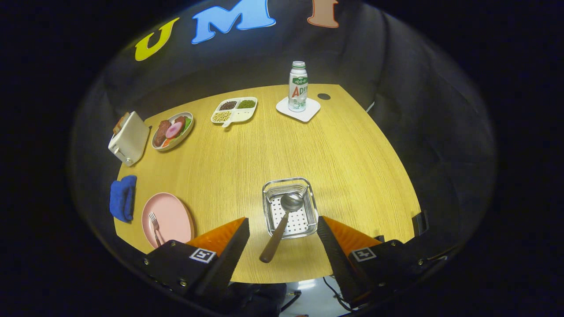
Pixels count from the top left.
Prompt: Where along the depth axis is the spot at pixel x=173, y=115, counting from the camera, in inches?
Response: Roughly 19.5 in

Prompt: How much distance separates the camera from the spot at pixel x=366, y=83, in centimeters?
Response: Roughly 54.2 cm

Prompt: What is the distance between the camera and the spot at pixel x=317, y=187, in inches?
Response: Roughly 12.3 in

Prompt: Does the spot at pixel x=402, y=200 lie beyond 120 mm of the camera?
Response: Yes

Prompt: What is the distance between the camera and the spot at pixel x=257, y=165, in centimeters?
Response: Roughly 34.9 cm

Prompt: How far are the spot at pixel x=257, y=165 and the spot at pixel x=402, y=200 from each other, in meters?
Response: Roughly 0.412 m

